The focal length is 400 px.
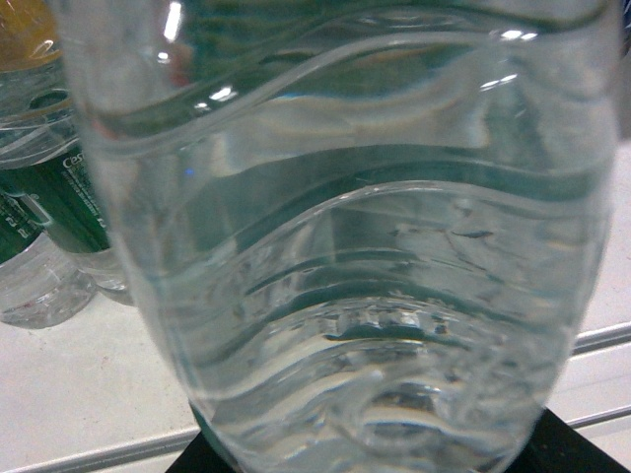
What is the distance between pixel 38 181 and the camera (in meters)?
0.16

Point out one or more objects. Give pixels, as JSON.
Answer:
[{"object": "water", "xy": [345, 246]}]

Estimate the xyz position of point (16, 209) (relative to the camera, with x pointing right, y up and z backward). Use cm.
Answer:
(-14.2, 1.8, -17.9)

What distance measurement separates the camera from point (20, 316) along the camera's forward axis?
227mm

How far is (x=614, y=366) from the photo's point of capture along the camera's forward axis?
0.22m

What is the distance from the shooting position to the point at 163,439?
0.20 m

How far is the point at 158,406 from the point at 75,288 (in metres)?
0.09

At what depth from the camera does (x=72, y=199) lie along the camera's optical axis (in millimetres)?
164

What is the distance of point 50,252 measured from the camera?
206 mm

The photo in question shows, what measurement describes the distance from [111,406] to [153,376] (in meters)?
0.03

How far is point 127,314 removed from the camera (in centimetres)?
24.9

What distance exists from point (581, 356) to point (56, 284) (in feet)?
0.97

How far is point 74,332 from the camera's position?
24.4 centimetres

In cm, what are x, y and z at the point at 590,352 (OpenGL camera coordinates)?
(14.8, -5.9, -22.0)
